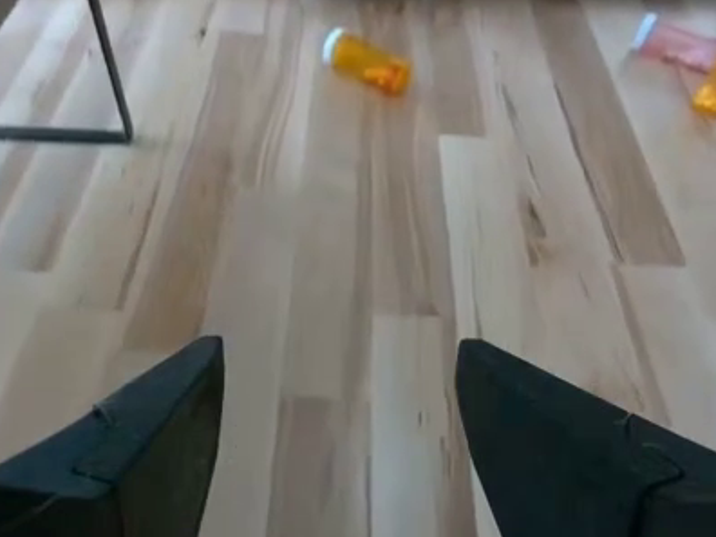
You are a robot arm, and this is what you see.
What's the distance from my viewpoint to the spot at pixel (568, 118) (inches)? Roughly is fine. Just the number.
17
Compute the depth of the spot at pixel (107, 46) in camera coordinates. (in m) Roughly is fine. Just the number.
0.34
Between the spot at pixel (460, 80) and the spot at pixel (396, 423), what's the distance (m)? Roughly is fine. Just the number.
0.27
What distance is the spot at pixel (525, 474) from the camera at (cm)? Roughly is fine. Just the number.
9
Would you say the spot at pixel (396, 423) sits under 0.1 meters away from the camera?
No
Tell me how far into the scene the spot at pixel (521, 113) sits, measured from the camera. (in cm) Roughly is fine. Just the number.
42
